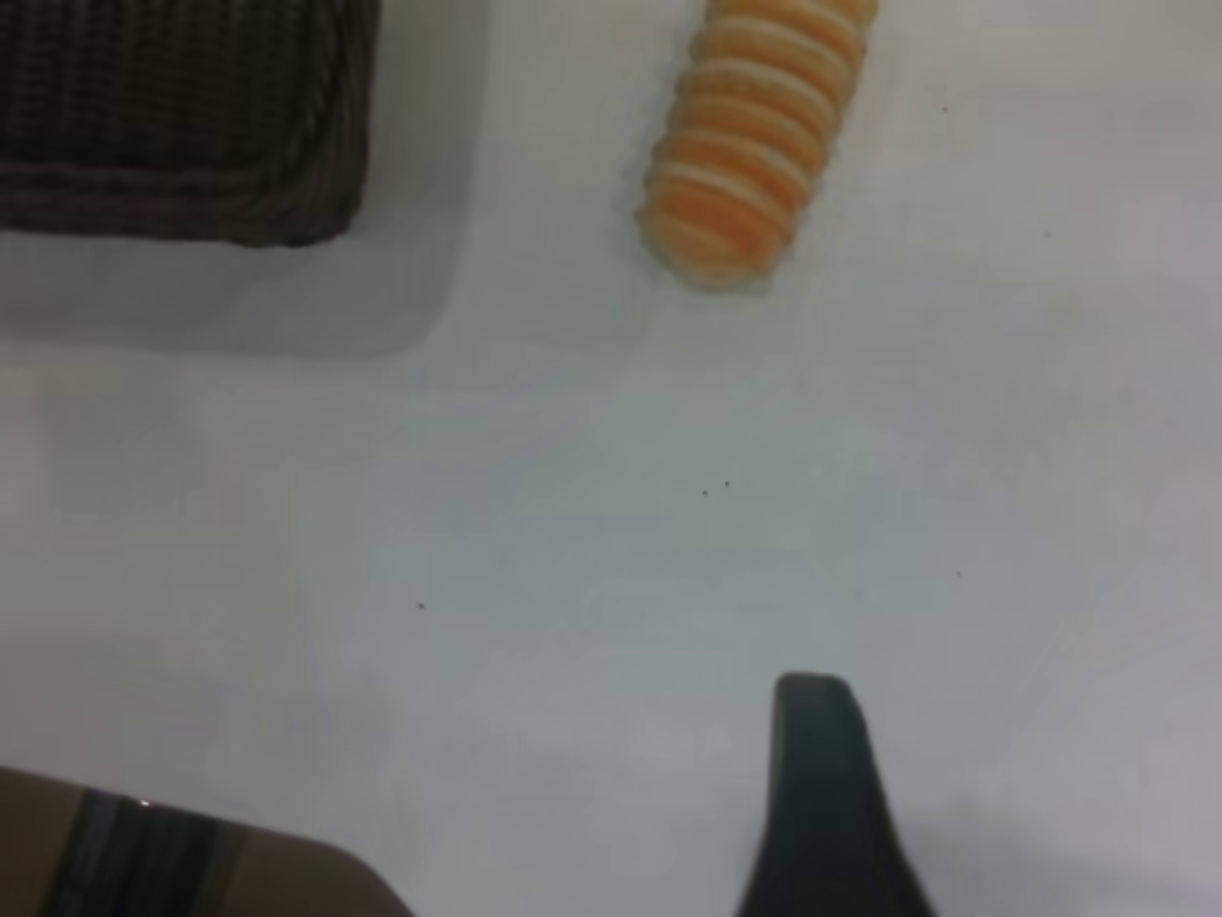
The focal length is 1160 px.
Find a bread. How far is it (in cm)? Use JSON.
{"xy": [760, 134], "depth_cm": 42.1}
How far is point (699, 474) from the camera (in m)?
0.43
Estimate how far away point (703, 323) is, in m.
0.45
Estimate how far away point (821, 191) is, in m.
0.46
